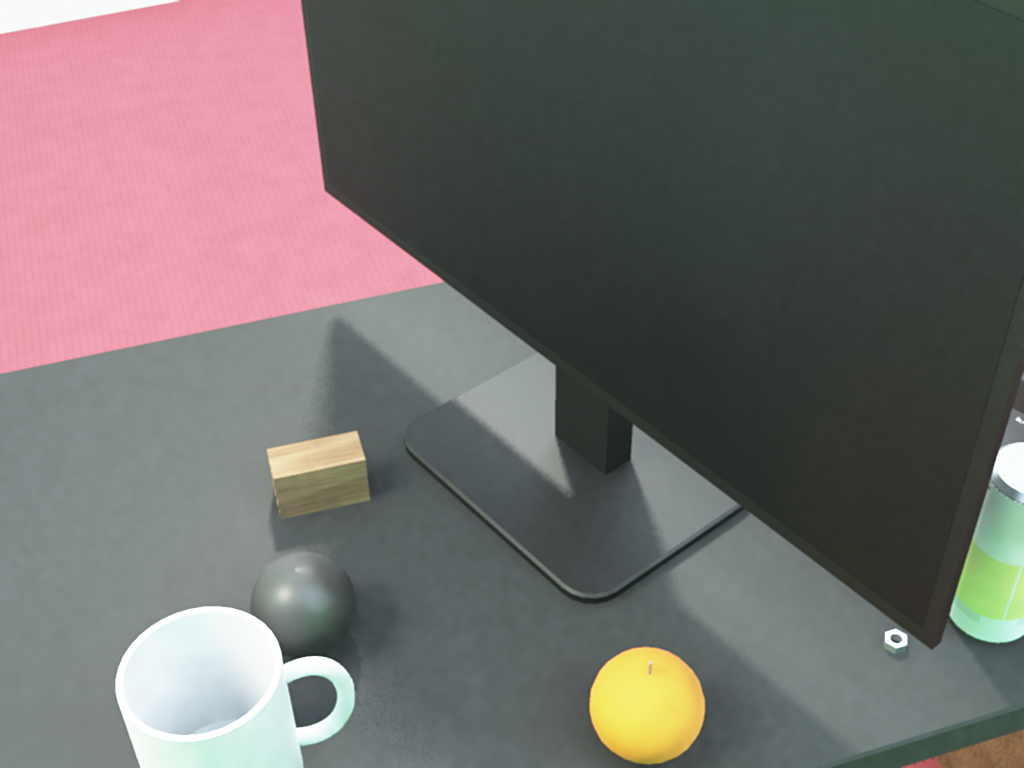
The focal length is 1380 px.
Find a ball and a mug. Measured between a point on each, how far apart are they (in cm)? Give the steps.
Ball: at (304, 603), depth ≈ 84.3 cm
Mug: at (215, 690), depth ≈ 82.5 cm
Offset across the image ≈ 7.0 cm
Depth offset = 84.3 - 82.5 = 1.8 cm
Straight-line distance = √(offset across the image² + depth offset²) = √(7.0² + 1.8²) = 7.2 cm
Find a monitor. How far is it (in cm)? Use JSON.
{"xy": [705, 266], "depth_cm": 77.8}
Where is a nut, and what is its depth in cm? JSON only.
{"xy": [896, 637], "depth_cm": 88.7}
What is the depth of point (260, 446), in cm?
103.2
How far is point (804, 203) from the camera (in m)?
0.694
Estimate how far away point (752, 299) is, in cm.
75.9
